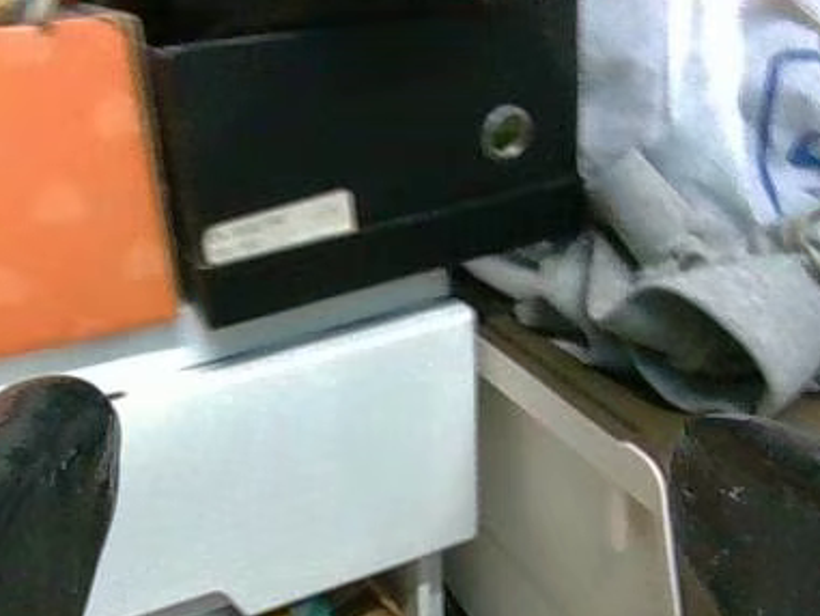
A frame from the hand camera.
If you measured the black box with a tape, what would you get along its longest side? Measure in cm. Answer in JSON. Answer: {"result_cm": 19.0}
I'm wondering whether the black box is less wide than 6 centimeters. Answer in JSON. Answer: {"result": false}
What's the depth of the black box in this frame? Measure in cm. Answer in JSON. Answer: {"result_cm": 37.1}
